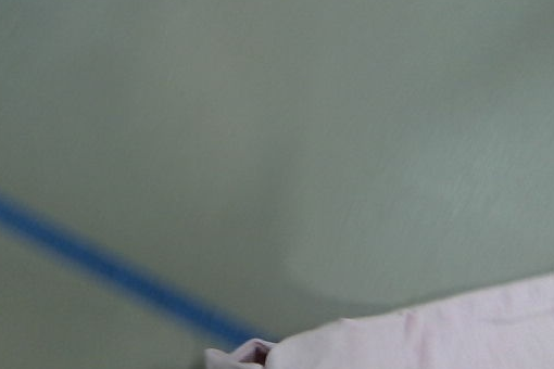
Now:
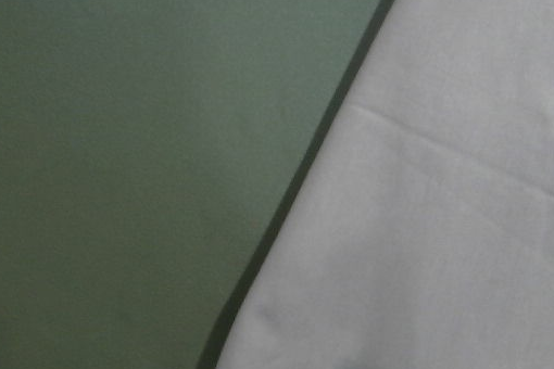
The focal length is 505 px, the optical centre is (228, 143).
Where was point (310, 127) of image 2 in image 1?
out of view
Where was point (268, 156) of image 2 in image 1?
out of view
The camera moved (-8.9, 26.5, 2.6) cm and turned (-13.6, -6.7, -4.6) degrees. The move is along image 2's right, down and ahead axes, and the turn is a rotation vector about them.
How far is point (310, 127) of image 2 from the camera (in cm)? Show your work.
In image 1: out of view, so can't triangulate
Estimated depth ≈ 15.8 cm
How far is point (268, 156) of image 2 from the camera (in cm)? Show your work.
In image 1: out of view, so can't triangulate
Estimated depth ≈ 15.6 cm
